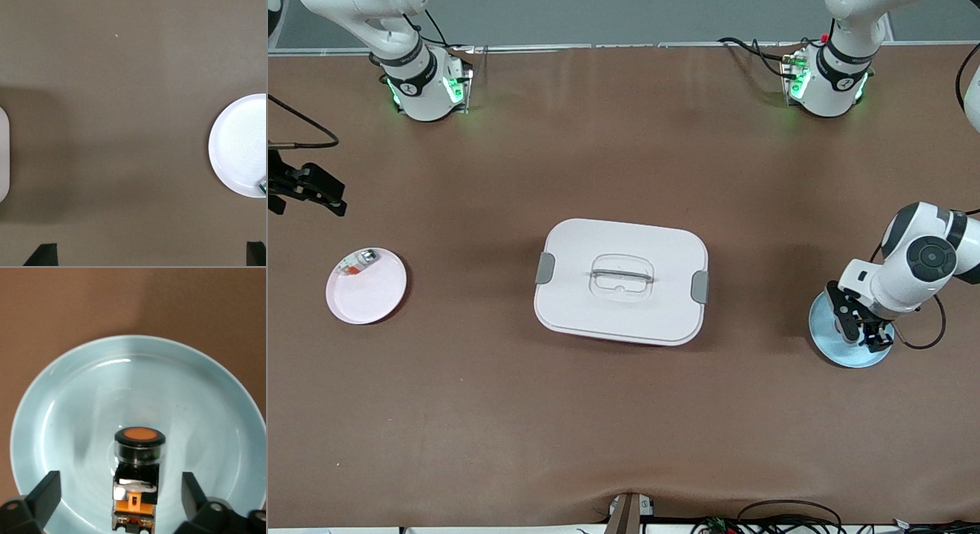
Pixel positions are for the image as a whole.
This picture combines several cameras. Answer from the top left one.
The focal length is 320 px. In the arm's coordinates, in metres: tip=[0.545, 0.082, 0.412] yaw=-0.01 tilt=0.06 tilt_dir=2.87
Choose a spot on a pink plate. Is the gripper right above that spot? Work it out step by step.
Pink plate: at (254, 140)
Spot straight below the gripper: (177, 141)
Gap right in the picture ≈ 0.137 m
Gap up in the picture ≈ 0.001 m
Picture right, in the arm's axes = (cos(yaw), sin(yaw)) = (cos(-0.01), sin(-0.01)) = (1.000, -0.010)
Picture up, in the arm's axes = (-sin(yaw), cos(yaw)) = (0.010, 1.000)
Move = gap right × picture right + gap up × picture up = 0.137 × (1.000, -0.010) + 0.001 × (0.010, 1.000) = (0.137, 0.000) m
Goal = tip + move = (0.545, 0.082) + (0.137, 0.000) = (0.682, 0.082) m
Distance to move = √(0.137² + 0.000²) = 0.137 m
Lined up (within 0.02 m)? 0.137 ≥ 0.02, so no
